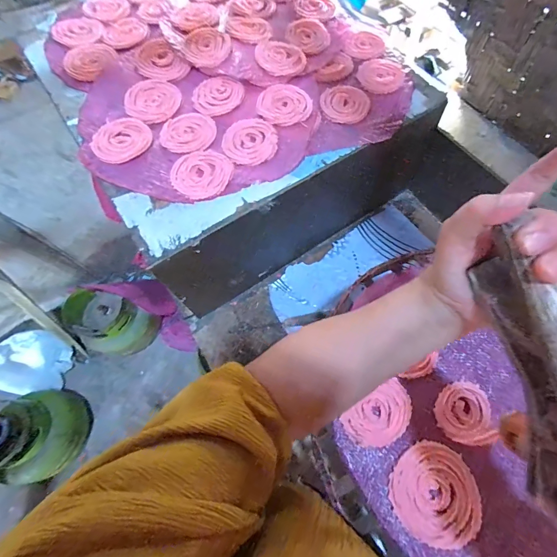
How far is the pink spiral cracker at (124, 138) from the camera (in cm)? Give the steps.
Endpoints: (89, 142), (152, 142)
Real size: about 8.9 cm
Size in the image = 152 - 89 = 63 px
Focal length: about 340 px
Depth = focal length * real size / size in the image = 340 * 8.9 / 63 = 48.0 cm
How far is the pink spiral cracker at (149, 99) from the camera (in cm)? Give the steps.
Endpoints: (123, 101), (181, 101)
Real size: about 8.8 cm
Size in the image = 181 - 123 = 58 px
Depth = focal length * real size / size in the image = 340 * 8.8 / 58 = 51.6 cm
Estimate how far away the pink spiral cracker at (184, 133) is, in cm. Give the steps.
Endpoints: (159, 133), (216, 133)
Real size: about 8.3 cm
Size in the image = 216 - 159 = 57 px
Depth = focal length * real size / size in the image = 340 * 8.3 / 57 = 49.5 cm
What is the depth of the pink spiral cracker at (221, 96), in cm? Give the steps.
Endpoints: (192, 96), (244, 96)
Real size: about 8.1 cm
Size in the image = 244 - 192 = 52 px
Depth = focal length * real size / size in the image = 340 * 8.1 / 52 = 53.0 cm
